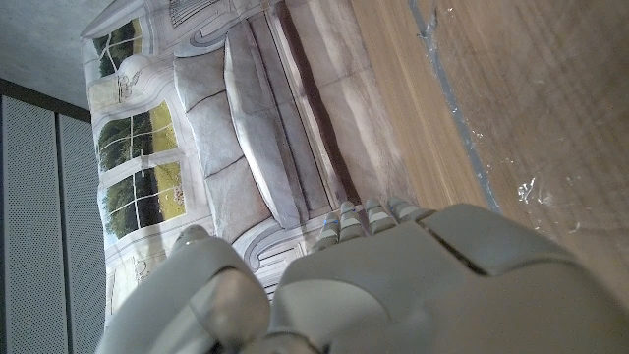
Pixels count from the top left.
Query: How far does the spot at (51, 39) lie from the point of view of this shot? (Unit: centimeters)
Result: ~94.0cm.
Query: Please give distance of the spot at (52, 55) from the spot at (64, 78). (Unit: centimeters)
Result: ~13.7cm.
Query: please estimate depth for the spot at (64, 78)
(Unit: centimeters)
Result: ~110.6cm.
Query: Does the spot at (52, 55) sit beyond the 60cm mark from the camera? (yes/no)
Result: Yes.
